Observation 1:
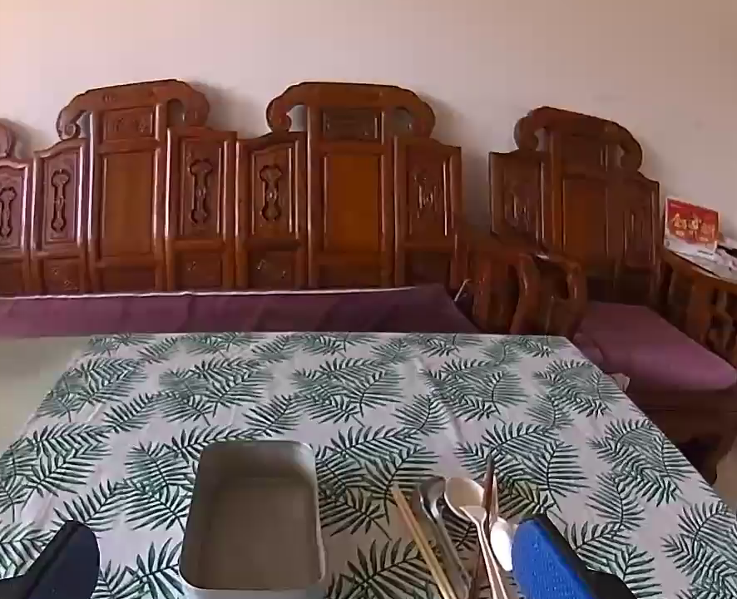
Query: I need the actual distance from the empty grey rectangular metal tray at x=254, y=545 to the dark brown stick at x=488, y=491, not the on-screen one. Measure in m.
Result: My estimate is 0.26 meters.
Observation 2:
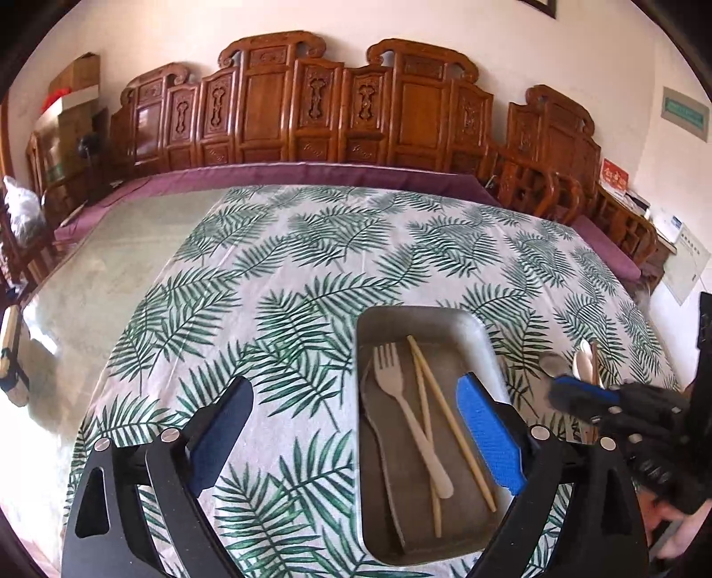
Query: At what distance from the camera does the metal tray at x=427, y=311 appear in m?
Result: It's about 0.25 meters away.
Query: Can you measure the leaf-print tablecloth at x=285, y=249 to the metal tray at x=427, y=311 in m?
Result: 0.24 meters or so.
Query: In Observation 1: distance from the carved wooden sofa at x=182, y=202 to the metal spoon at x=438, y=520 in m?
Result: approx 1.31 meters
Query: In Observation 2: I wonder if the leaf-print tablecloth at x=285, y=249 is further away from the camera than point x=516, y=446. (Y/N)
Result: Y
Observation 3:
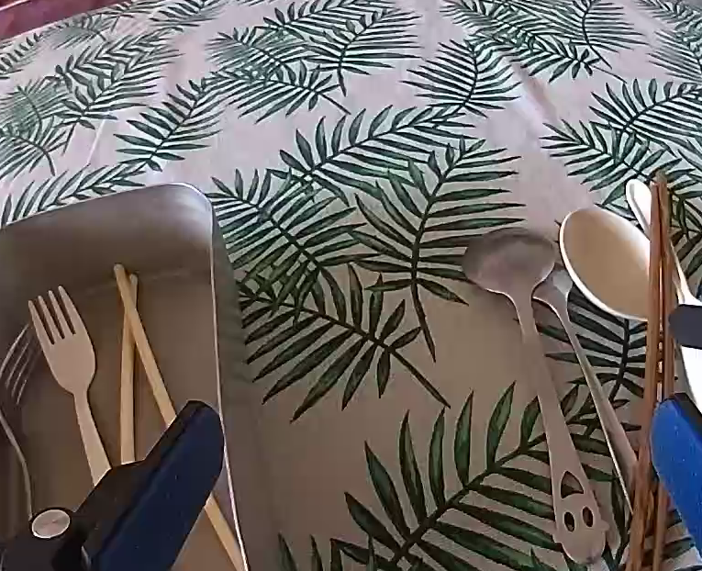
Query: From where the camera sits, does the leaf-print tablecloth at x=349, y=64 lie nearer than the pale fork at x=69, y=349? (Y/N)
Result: N
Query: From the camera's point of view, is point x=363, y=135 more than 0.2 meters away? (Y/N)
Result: Y
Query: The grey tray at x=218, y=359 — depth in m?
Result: 0.18 meters from the camera.
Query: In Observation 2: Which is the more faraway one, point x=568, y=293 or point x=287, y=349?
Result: Probably point x=568, y=293.
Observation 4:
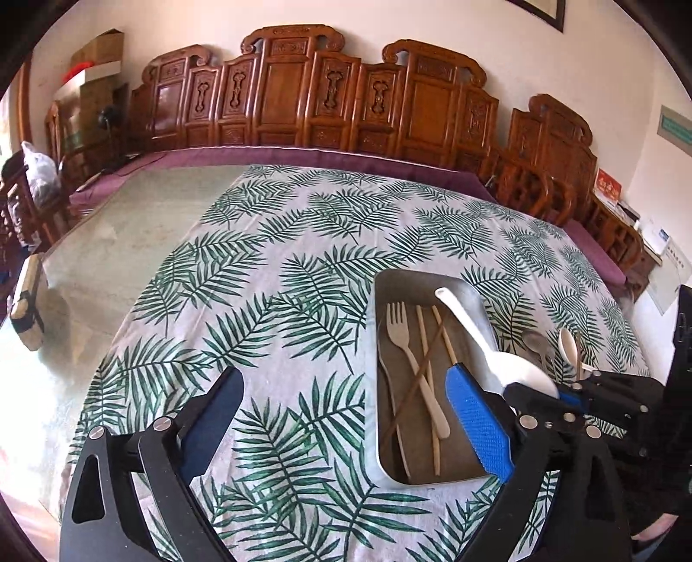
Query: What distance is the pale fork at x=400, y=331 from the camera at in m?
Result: The pale fork at x=400, y=331 sits about 0.28 meters away.
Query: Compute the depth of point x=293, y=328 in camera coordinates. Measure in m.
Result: About 0.28 meters.
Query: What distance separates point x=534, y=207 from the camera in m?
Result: It's about 0.71 meters away.
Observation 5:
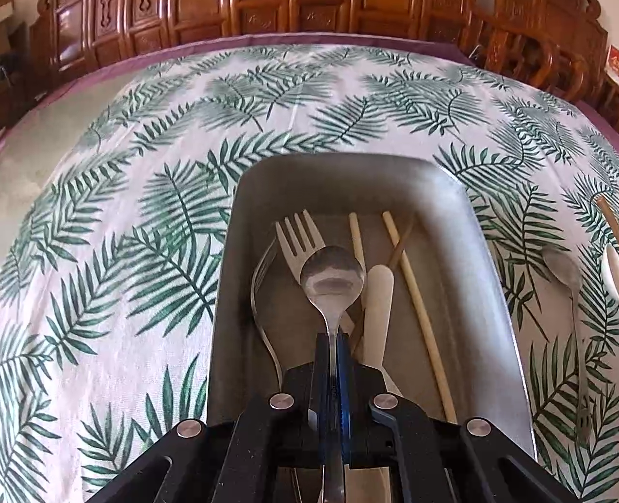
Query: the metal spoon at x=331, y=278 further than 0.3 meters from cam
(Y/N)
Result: N
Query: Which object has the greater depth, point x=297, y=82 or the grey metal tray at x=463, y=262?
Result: Point x=297, y=82 is the farther one.
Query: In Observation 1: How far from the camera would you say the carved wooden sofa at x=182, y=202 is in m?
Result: The camera is 1.50 meters from the carved wooden sofa at x=182, y=202.
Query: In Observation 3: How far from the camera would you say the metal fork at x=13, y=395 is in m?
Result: About 0.22 meters from the camera.
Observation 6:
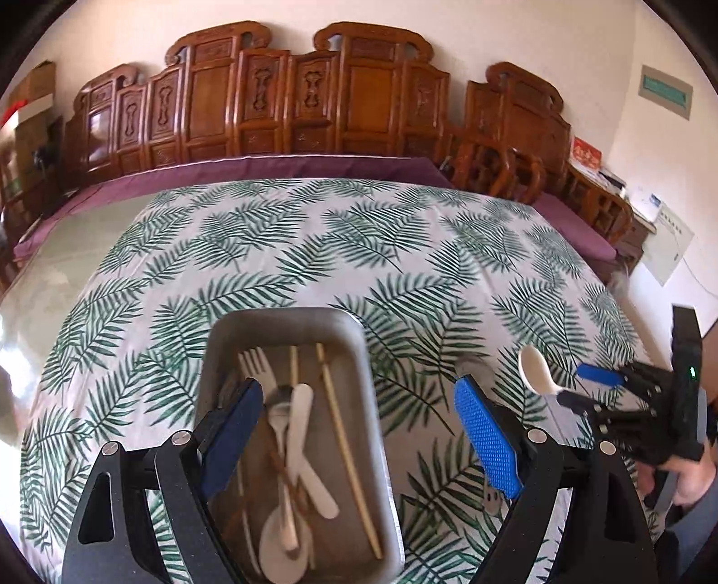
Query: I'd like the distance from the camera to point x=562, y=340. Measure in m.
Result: Somewhere near 0.30 meters.
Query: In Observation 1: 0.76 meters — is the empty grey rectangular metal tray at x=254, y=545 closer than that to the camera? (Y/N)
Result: Y
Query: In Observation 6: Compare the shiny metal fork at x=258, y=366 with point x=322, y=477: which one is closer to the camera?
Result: The closer one is point x=322, y=477.
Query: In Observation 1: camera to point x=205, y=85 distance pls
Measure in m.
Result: I'd estimate 1.49 meters.
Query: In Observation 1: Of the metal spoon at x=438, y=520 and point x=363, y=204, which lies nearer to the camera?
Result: It looks like the metal spoon at x=438, y=520 is nearer.
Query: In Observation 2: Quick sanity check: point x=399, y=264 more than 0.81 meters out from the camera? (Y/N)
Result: N
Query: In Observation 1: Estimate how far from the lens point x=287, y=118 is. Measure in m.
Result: Approximately 1.52 meters.
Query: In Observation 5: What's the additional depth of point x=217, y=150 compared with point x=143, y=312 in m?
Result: 0.09 meters behind.
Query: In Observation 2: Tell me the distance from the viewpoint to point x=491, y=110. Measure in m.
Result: I'd say 0.94 meters.
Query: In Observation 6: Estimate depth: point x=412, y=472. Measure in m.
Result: Roughly 0.18 meters.
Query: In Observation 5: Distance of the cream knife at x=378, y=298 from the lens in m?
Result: I'd say 0.15 meters.
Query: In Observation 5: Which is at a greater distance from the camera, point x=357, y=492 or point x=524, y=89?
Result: Point x=524, y=89 lies farther out.
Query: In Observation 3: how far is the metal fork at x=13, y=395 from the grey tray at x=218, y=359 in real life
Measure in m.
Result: That's roughly 0.12 meters.
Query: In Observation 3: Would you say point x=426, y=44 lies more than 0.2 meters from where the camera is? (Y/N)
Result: Y
